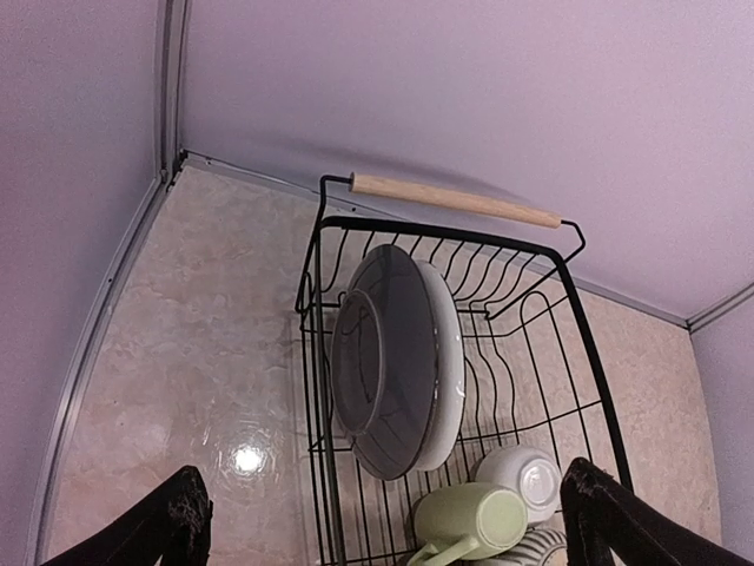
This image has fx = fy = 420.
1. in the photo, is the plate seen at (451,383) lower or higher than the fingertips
Higher
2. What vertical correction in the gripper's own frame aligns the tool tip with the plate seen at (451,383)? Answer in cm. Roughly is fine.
Down: 11 cm
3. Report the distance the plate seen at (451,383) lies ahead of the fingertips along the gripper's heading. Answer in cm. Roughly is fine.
17 cm
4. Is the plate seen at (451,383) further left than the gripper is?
No
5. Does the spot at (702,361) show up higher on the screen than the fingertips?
Yes
